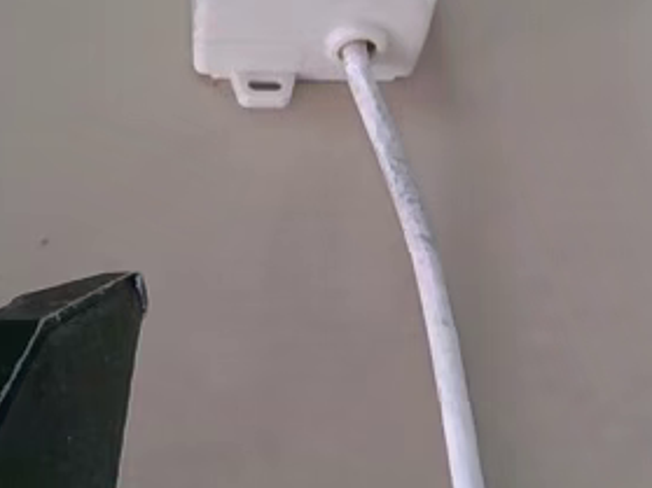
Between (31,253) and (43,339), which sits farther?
(31,253)

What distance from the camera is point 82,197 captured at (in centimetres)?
22.4

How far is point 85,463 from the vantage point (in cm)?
8.5

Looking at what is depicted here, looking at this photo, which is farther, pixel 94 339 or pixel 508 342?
pixel 508 342

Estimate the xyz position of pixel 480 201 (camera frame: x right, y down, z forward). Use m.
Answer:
(0.041, -0.011, 0.245)

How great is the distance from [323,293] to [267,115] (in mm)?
54

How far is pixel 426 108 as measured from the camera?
257 mm

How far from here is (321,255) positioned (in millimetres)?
227

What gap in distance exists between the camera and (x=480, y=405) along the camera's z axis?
0.688 feet

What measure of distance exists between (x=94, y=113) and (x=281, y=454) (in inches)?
3.94

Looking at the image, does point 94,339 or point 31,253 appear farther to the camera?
point 31,253

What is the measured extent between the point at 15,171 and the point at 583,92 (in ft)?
0.532

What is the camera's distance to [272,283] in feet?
0.725

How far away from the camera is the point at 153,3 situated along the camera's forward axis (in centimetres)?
25.6

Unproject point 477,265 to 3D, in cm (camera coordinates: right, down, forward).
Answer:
(3.9, 0.5, 23.4)

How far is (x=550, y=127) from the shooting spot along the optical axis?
0.864 ft

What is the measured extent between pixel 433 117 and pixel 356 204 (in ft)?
0.127

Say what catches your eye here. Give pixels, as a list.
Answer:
- thin white cord (435, 314)
